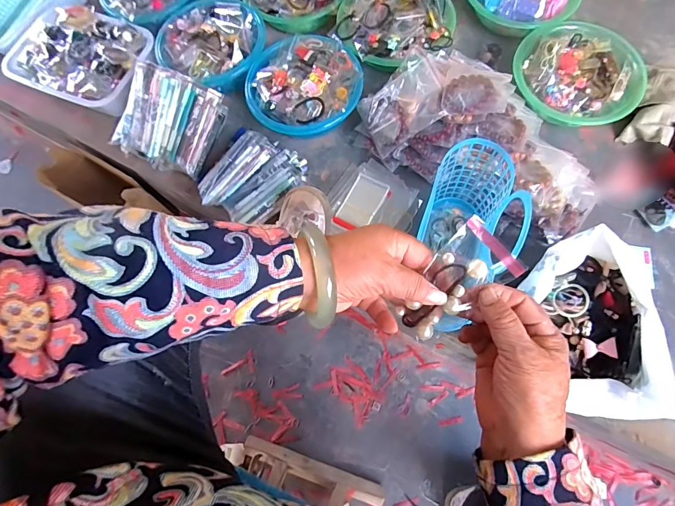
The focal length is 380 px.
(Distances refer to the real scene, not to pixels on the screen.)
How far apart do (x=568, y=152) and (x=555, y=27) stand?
266mm

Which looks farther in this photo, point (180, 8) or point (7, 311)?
point (180, 8)

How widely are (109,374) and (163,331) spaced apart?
11.4 centimetres

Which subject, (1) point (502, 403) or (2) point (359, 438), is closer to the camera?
(1) point (502, 403)

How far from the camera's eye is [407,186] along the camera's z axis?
0.723 meters

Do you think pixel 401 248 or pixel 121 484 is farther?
pixel 401 248

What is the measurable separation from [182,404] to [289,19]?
79.3 cm

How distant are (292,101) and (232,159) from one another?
16.2 cm

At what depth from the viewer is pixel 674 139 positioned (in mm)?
665

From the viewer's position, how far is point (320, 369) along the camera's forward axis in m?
0.827

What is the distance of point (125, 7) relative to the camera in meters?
0.842

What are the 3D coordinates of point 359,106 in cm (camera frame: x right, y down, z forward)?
(4.4, -27.9, 72.5)

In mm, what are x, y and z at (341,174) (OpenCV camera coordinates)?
(9, -155, 752)

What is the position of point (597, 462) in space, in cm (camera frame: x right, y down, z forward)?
(50.7, 40.7, 70.4)

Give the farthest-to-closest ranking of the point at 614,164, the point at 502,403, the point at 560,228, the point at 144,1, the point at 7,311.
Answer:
the point at 144,1 → the point at 614,164 → the point at 560,228 → the point at 502,403 → the point at 7,311

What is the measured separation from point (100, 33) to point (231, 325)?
86.7cm

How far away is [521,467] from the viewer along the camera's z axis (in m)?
0.243

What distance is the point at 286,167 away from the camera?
27.89 inches

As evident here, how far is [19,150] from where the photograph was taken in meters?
1.114

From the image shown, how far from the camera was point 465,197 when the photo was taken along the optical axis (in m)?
0.662

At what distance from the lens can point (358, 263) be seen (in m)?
0.261

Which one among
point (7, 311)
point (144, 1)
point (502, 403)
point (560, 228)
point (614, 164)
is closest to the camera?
point (7, 311)

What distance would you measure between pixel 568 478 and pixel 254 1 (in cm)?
95.1
